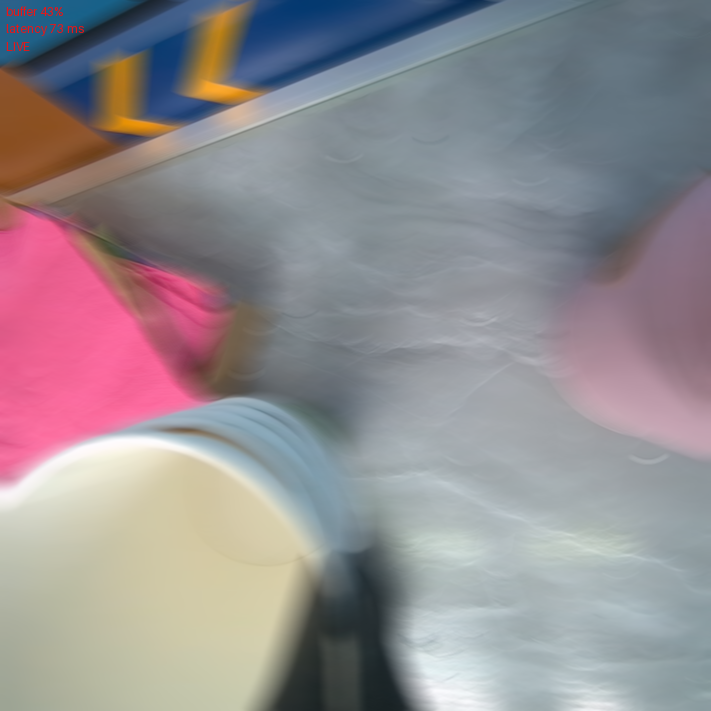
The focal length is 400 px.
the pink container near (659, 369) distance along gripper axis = 4.1 centimetres.
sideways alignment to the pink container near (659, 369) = 9.7 centimetres right.
